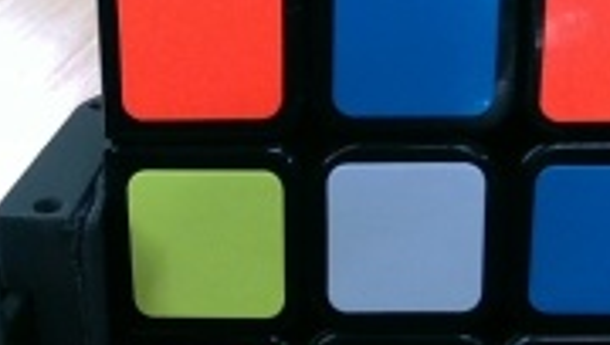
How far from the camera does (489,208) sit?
7.7 cm

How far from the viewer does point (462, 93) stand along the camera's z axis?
0.074m

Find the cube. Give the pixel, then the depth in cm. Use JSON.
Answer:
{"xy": [411, 211], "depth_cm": 7.7}

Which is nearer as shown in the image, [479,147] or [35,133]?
[479,147]

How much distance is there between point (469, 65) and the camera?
0.074m

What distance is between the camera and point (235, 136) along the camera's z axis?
0.077 meters

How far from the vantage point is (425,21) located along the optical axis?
73mm

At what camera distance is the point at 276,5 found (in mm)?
73

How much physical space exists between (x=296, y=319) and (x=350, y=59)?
0.096ft

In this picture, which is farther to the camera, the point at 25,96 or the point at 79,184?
the point at 25,96

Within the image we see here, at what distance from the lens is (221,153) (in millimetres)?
77

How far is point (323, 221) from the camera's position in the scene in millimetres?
78

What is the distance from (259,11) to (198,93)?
0.011m

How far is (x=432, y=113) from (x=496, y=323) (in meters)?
0.024

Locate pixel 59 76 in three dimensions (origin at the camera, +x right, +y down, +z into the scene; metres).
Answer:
(-0.090, -0.035, 0.266)

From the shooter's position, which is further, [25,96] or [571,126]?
[25,96]

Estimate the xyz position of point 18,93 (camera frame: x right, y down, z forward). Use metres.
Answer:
(-0.103, -0.029, 0.262)
